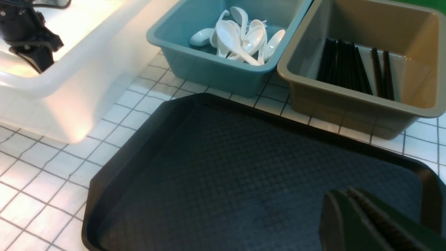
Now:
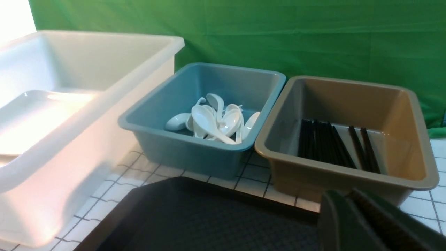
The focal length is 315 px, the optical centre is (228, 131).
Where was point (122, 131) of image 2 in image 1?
[148, 45]
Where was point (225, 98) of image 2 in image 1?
[249, 11]
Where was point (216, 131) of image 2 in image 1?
[239, 49]
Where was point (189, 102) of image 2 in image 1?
[212, 15]
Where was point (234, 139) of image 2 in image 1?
[256, 58]
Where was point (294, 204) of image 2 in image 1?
[308, 123]
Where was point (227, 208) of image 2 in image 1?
[247, 123]
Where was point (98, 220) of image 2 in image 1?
[133, 129]
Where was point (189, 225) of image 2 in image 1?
[213, 136]
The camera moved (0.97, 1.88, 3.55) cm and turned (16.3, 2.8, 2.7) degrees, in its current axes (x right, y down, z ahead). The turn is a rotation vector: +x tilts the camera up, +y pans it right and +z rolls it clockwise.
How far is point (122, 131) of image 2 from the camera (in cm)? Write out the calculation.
In image 1: (148, 45)
Lens distortion: small
Without the rotation = (148, 45) rotated by (-16.3, -2.8, -2.7) degrees = (133, 140)
Shift in x = 133 - 122 = 11 px
Pixels from centre = 133 - 228 = -95 px
Depth = (focal length * move right - pixels from centre * move ahead) / shift = (315 * 0.97 - (-95) * 3.55) / 11 = (305.55 - (-337.25)) / 11 = 642.8 / 11 = 58.4 cm
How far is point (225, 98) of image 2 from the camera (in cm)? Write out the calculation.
In image 1: (249, 11)
Lens distortion: small
Without the rotation = (249, 11) rotated by (-16.3, -2.8, -2.7) degrees = (229, 106)
Shift in y = 106 - 98 = 8 px, too small to triangulate
Depth ~ 74.8 cm
